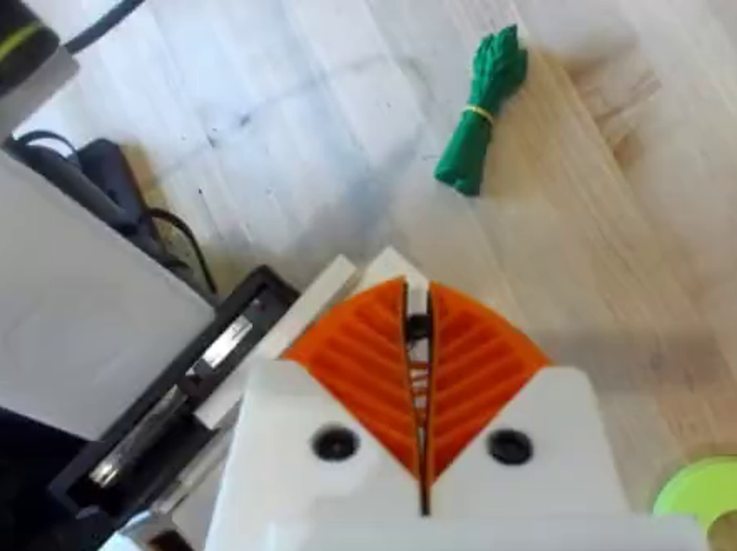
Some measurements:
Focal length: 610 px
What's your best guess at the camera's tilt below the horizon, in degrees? 77 deg
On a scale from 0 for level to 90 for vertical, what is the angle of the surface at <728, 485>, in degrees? 3 deg
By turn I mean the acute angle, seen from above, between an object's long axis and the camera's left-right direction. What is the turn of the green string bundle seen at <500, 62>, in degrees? 71 deg
